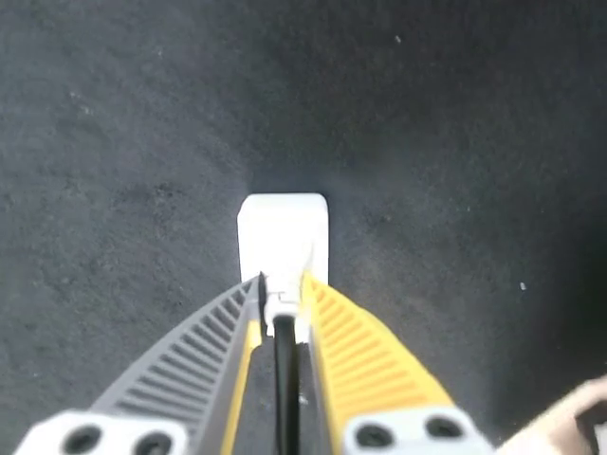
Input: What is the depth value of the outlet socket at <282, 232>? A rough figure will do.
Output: about 129 mm
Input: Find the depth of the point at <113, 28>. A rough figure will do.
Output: about 115 mm
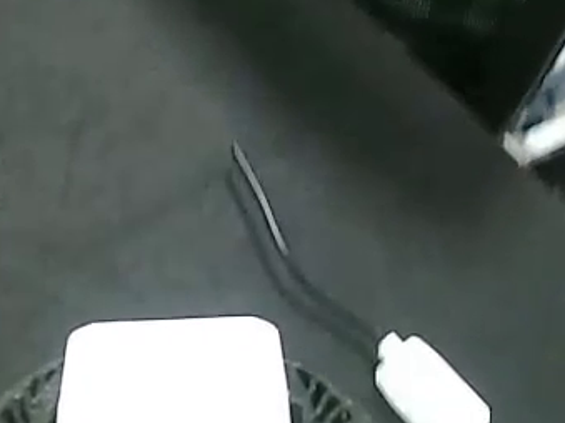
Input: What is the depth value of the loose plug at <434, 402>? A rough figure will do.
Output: about 355 mm
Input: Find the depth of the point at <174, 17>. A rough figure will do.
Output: about 453 mm
